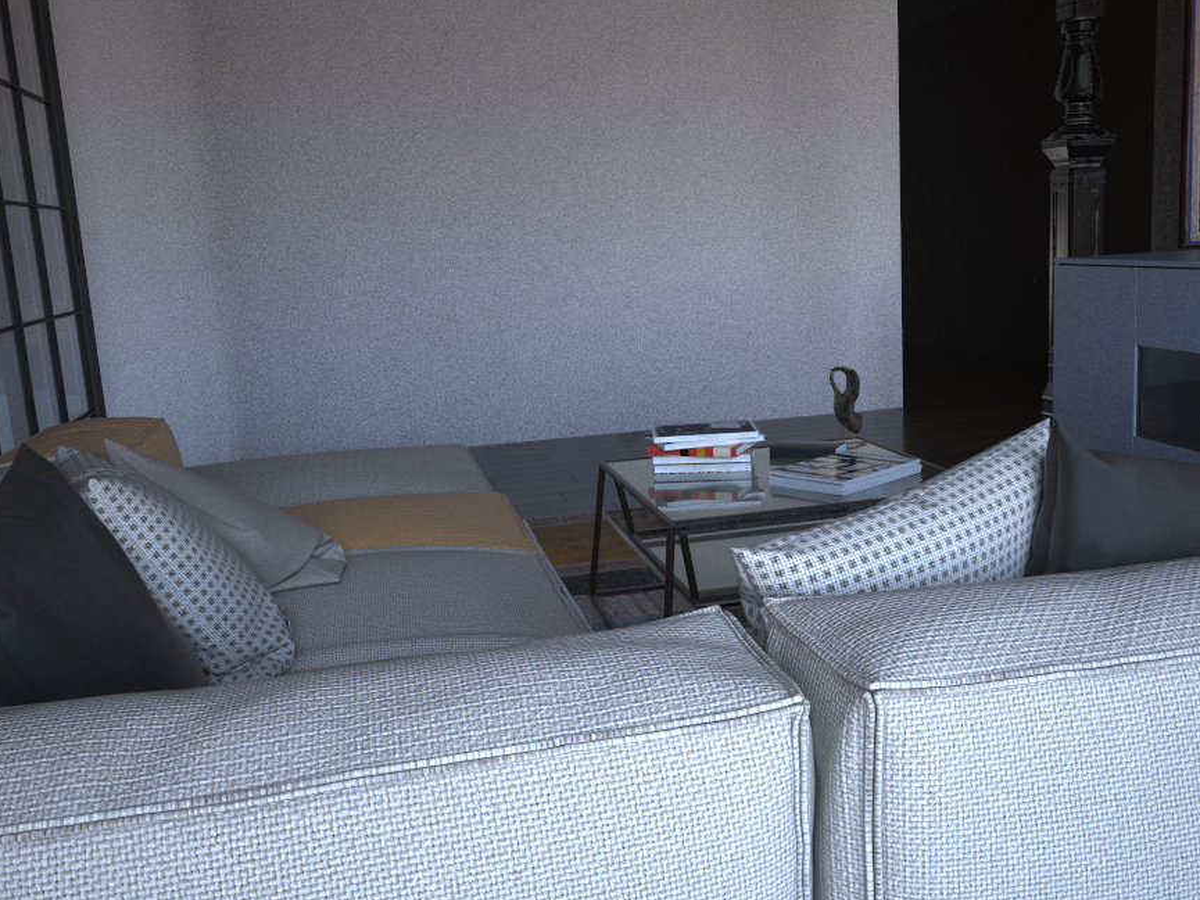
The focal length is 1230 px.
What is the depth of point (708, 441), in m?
3.17
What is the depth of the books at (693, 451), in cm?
319.0
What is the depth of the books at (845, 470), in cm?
293.8
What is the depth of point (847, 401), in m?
3.30
